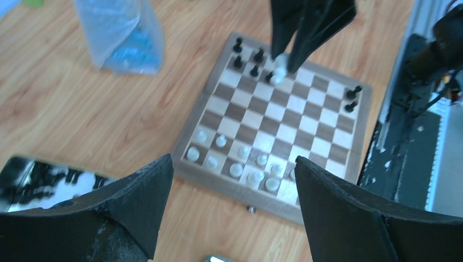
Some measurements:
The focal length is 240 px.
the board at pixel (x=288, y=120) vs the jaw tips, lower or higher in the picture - Higher
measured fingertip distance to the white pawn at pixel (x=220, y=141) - 0.222 m
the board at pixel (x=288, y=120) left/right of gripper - Right
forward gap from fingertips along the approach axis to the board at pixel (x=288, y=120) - 0.188 m
